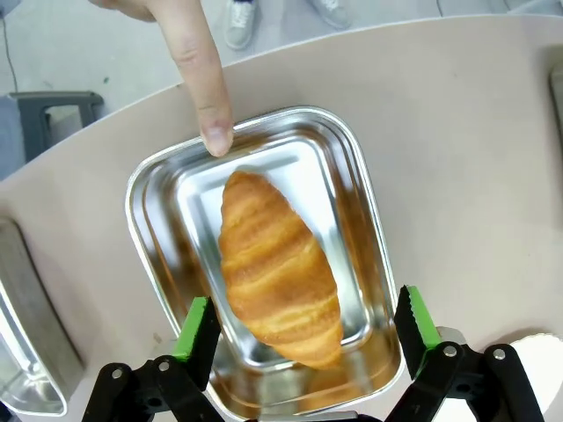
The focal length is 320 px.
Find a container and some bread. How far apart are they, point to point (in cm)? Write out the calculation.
Container: pixel (154, 188), depth ≈ 17.5 cm
Bread: pixel (280, 268), depth ≈ 17.7 cm
Gap in the image plane ≈ 8.6 cm
Depth gap = 17.7 - 17.5 = 0.2 cm
Total distance = √(gap in the image plane² + depth gap²) = √(8.6² + 0.2²) = 8.6 cm
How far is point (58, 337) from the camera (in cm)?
22.2
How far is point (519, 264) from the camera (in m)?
0.227
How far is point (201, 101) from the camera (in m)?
0.132
